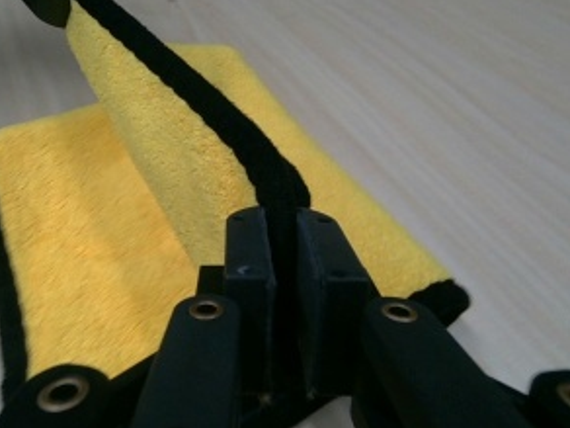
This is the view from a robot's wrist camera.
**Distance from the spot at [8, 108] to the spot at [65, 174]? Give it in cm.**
Straight line: 8.8 centimeters.

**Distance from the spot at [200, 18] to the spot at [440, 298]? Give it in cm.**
Straight line: 25.8 centimeters.

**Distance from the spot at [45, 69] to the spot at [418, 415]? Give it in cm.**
Straight line: 30.7 centimeters.

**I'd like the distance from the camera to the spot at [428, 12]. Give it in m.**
0.320 meters or so.

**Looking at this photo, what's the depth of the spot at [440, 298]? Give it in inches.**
6.8 inches, roughly.

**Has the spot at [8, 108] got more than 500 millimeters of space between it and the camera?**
no

